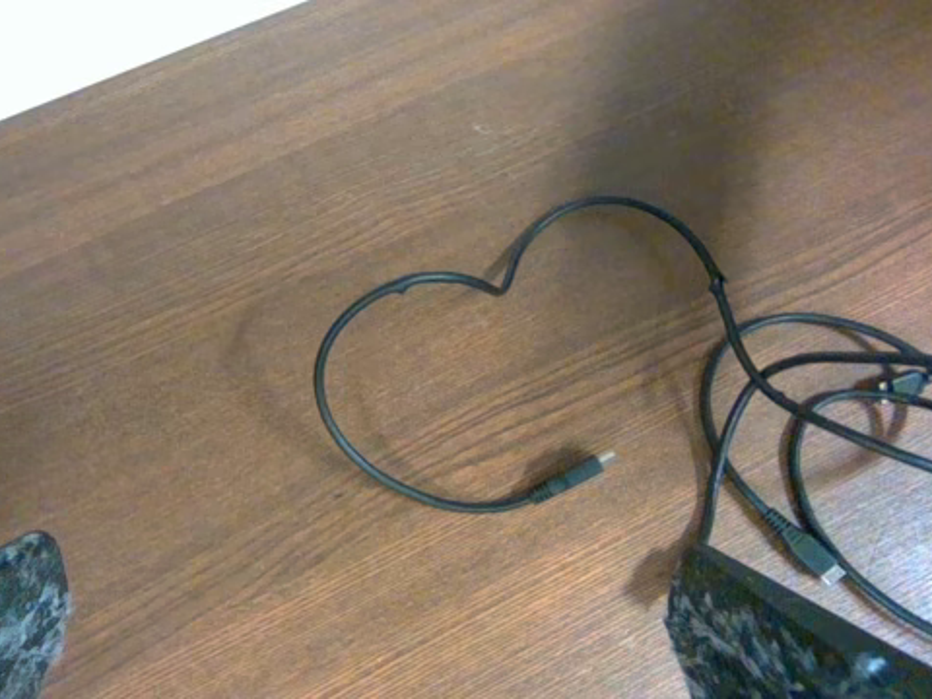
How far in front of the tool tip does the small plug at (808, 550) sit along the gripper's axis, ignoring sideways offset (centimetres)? 18.3 centimetres
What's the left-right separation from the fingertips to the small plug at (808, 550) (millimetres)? 230 millimetres right
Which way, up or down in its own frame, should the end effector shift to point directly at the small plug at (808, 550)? down
